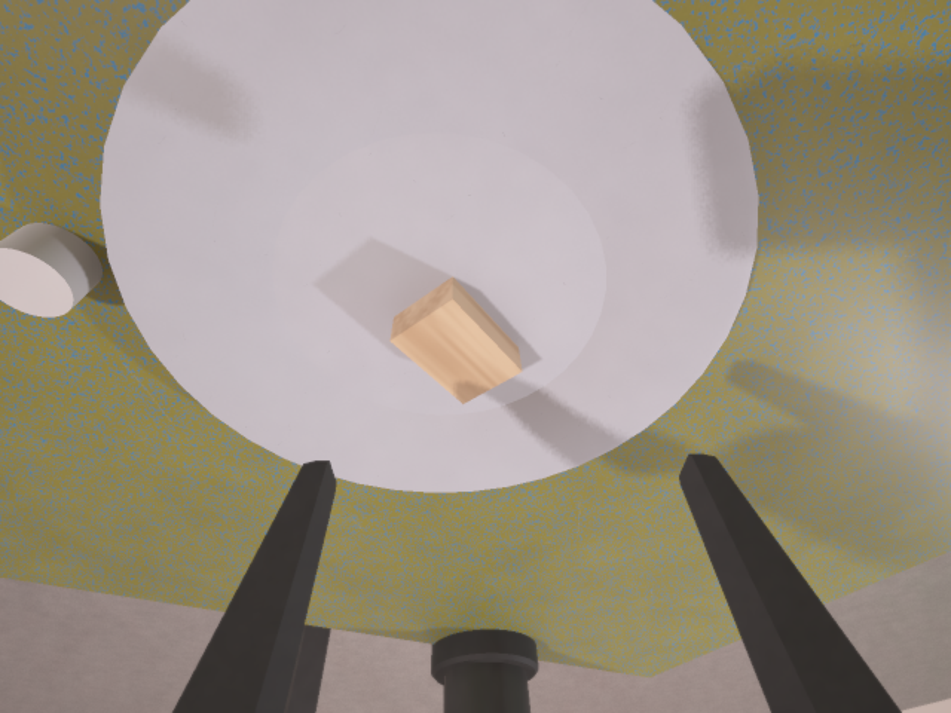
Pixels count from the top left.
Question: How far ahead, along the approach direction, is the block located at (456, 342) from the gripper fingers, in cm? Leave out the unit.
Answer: 5.1

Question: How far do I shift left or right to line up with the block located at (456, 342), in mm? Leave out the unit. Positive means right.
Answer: -14

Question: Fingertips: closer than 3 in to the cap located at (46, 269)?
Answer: no

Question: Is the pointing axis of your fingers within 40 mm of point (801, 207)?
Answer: no

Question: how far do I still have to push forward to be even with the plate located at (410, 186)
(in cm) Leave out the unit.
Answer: 6.4

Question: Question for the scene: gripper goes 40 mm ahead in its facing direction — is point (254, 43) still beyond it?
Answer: yes

